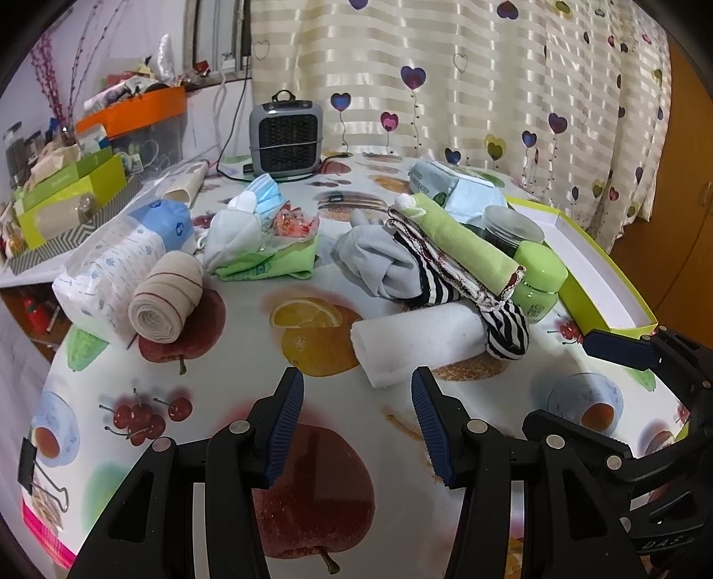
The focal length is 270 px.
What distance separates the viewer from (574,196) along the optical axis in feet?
2.103

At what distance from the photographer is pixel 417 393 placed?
0.112 m

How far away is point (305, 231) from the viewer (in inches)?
9.60

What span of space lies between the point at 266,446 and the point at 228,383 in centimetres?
10.7

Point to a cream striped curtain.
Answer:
(490, 75)

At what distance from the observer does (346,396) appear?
0.163 meters

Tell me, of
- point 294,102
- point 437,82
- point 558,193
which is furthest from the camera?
point 558,193

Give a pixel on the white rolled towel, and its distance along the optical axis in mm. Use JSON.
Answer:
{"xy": [414, 340], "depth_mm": 169}

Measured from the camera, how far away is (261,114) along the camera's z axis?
1.060 feet

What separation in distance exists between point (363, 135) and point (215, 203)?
0.395 meters

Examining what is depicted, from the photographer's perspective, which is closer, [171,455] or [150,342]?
[171,455]

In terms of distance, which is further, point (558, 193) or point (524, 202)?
point (558, 193)

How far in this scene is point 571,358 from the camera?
0.629 ft

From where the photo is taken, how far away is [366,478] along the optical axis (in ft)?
0.417

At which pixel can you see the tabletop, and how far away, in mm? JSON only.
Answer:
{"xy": [250, 356], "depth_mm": 178}

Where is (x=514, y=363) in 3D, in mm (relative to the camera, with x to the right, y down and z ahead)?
(126, 48, 188)

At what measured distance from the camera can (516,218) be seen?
0.800ft

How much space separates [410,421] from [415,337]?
53 millimetres

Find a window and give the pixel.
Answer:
(219, 40)

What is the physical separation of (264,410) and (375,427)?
0.275 ft

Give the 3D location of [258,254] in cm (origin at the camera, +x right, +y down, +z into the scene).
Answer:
(-8.6, -4.3, 22.9)

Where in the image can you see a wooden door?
(677, 177)
